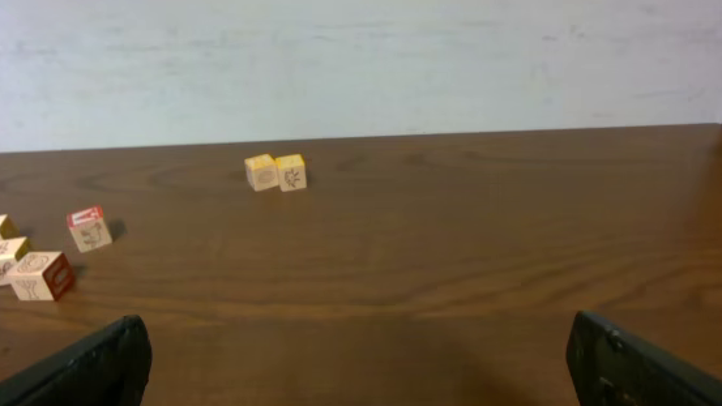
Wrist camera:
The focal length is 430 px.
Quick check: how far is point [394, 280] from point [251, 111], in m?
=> ~0.361 m
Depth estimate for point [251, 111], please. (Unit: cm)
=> ~60.4 cm
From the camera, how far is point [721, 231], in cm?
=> ~41.1 cm
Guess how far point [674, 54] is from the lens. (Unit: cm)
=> ~58.0 cm
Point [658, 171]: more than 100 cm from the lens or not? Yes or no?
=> No
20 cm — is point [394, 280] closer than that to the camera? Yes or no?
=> No
